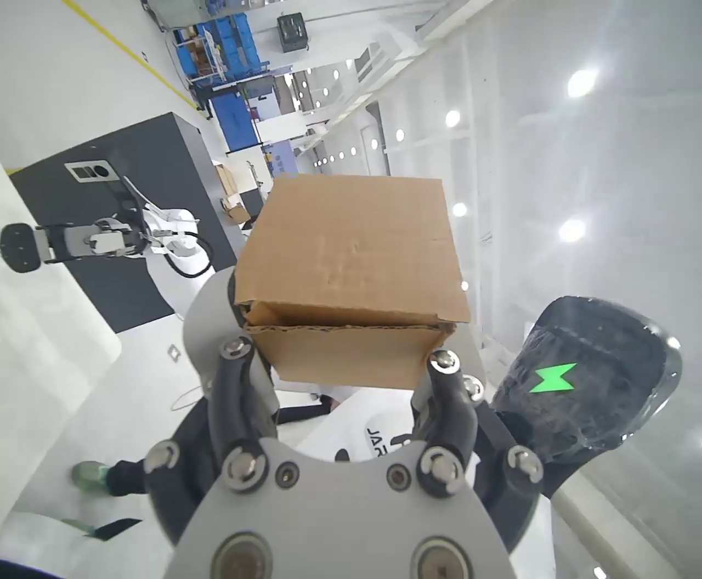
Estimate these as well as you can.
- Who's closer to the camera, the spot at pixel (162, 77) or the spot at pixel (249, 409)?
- The spot at pixel (249, 409).
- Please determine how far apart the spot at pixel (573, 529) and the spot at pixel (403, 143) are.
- Roughly 8.66 metres.
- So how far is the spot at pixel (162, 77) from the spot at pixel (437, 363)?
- Roughly 5.55 metres.
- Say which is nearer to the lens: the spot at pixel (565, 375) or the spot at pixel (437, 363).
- The spot at pixel (437, 363).
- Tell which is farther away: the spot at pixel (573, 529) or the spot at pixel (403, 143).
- The spot at pixel (403, 143).
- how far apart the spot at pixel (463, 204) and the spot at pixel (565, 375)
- Roughly 6.83 metres.
